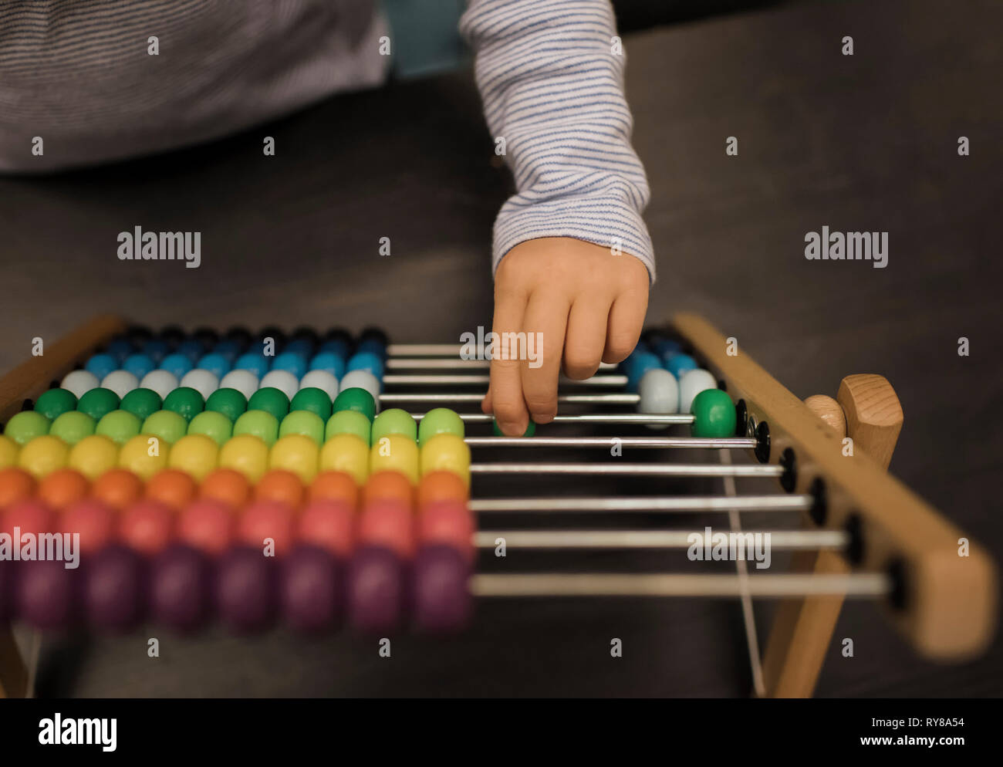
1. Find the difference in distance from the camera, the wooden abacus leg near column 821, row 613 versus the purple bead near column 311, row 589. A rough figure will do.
Approximately 7 cm.
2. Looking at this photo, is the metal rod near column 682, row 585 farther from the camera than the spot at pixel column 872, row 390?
No.
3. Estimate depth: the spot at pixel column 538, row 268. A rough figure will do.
Approximately 20 cm.
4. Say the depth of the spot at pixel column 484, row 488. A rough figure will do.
Approximately 30 cm.
